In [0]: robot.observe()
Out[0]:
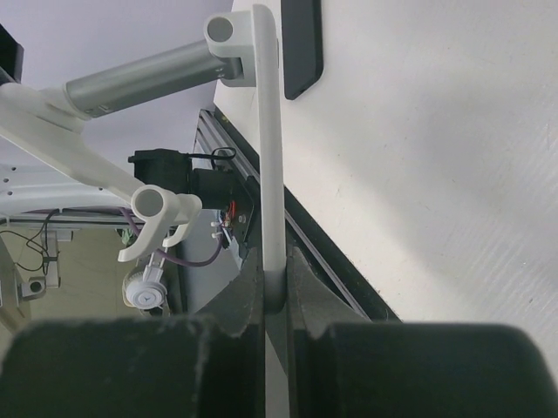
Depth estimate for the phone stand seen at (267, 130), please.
approx. 111 mm
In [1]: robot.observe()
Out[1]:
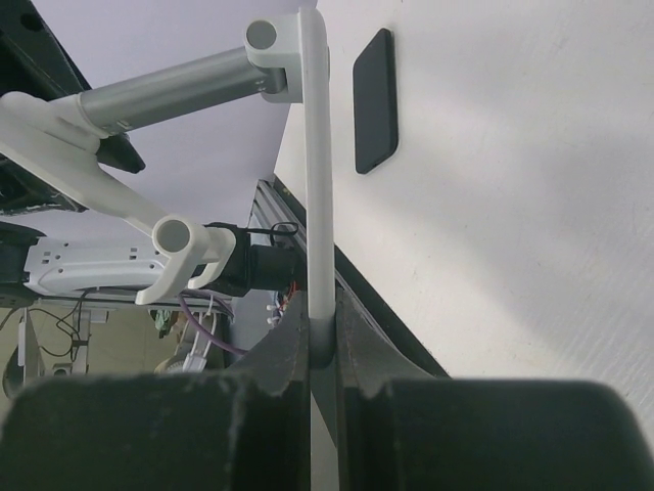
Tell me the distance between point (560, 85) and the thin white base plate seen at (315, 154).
approx. 204 mm
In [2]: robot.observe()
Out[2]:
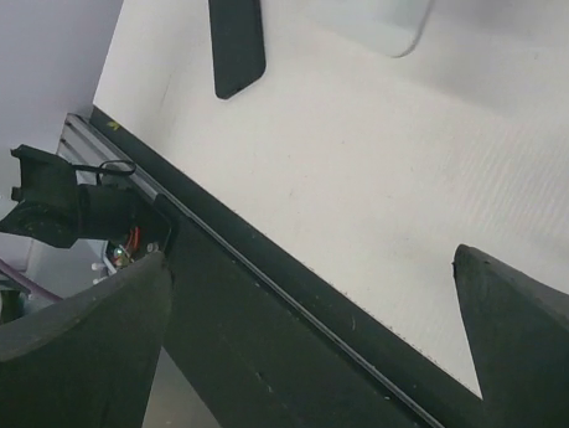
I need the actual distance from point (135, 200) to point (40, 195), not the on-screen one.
approx. 112 mm
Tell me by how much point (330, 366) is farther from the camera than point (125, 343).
approx. 237 mm
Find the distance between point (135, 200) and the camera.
approx. 575 mm
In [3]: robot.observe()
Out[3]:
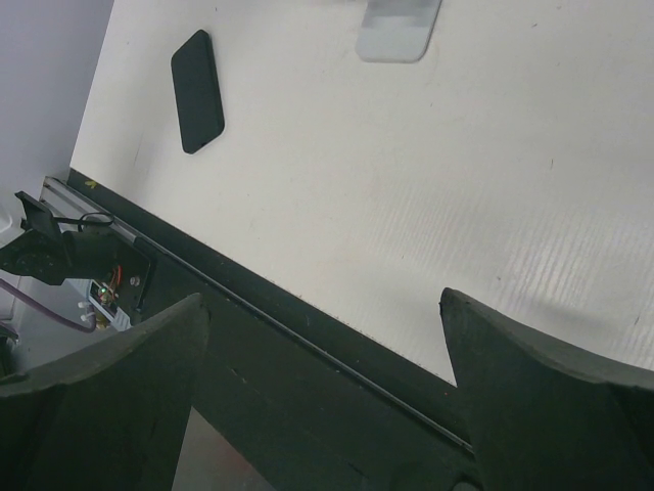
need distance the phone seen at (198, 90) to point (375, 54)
approx. 243 mm
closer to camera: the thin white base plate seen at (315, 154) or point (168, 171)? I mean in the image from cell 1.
the thin white base plate seen at (315, 154)
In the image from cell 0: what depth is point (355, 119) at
approx. 298 mm
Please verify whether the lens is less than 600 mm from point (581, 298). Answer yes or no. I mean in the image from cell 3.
yes
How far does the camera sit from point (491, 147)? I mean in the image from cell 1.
approx. 280 mm
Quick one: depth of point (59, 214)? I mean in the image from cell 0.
approx. 751 mm
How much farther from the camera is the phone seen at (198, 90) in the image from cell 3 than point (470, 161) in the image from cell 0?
282 mm
